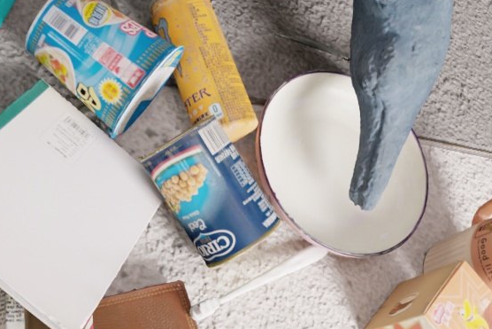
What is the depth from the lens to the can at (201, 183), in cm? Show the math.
Opposite edges: (175, 137), (246, 251)
Real size across the view ≈ 11.4 cm
Apparent size = √((246 - 175)² + (251 - 137)²) = 134 px
Focal length ≈ 810 px
Depth = focal length · real size / apparent size = 810 · 11.4 / 134 = 68.9 cm
